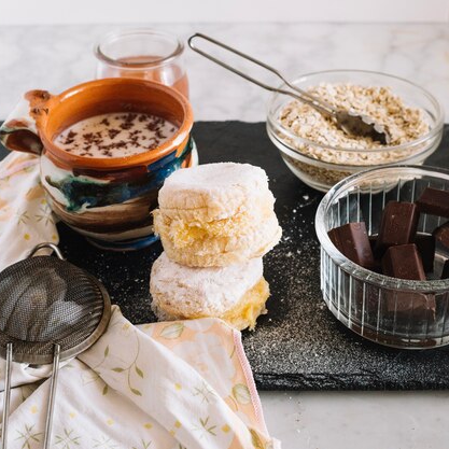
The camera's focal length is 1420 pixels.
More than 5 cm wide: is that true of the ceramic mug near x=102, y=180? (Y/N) Y
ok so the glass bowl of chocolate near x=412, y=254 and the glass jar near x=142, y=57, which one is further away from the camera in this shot The glass jar is more distant.
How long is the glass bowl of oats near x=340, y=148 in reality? I'd guess 11.0 cm.
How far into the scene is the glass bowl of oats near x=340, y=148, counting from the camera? Roughly 86.8 cm from the viewpoint.
